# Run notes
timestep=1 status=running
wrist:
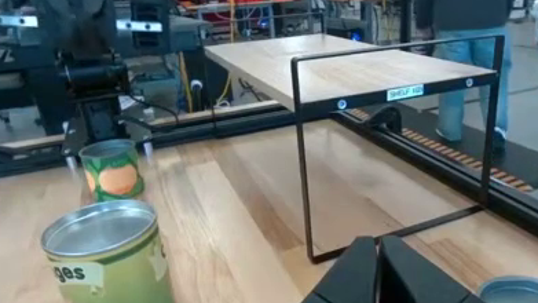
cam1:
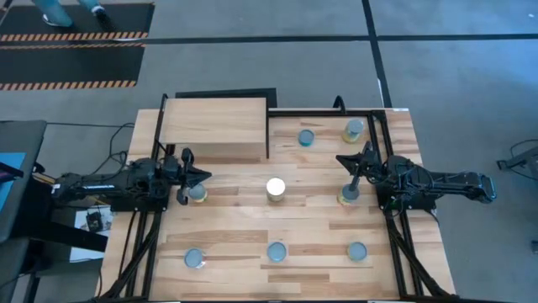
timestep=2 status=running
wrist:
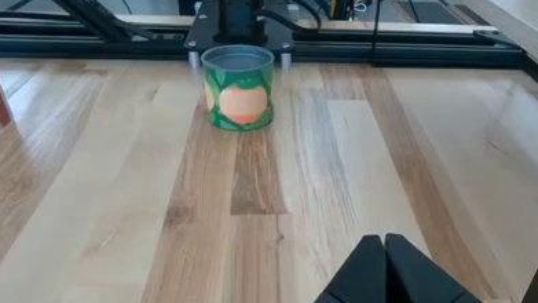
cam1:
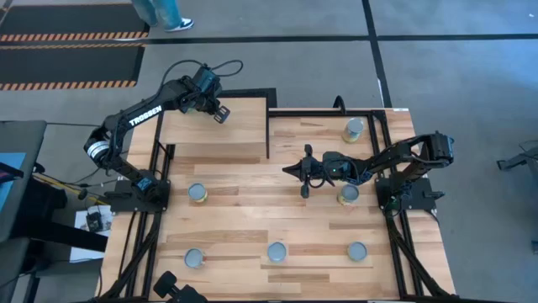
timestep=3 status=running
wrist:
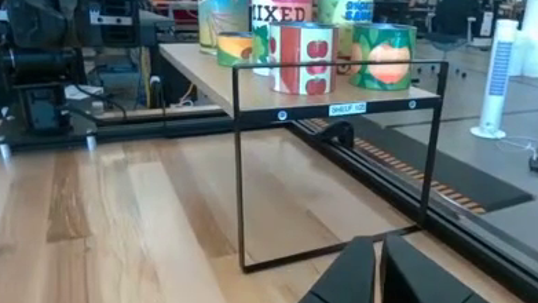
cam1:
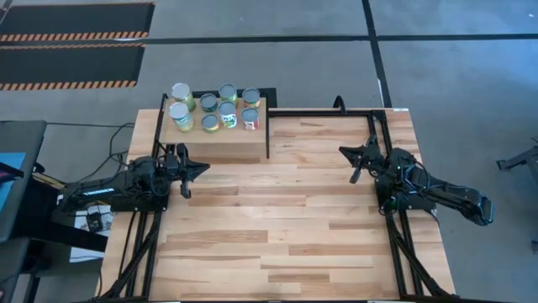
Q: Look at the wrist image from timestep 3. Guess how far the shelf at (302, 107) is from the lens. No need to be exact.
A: Its depth is about 37 cm.
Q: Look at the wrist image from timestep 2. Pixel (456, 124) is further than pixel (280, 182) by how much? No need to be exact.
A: By about 8 cm.
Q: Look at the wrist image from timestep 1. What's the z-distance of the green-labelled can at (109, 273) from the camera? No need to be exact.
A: It's about 28 cm away.
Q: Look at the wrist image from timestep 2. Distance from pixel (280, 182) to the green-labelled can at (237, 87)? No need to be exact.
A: Just about 10 cm.
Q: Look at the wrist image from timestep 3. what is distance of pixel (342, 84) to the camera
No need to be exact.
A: Roughly 45 cm from the viewpoint.
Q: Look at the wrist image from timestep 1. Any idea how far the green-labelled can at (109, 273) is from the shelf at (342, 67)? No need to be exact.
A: Roughly 30 cm.
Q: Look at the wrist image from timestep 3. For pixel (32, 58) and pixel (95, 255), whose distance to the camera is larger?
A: I'd go with pixel (32, 58).
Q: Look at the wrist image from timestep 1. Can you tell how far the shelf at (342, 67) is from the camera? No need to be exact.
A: The depth is 46 cm.
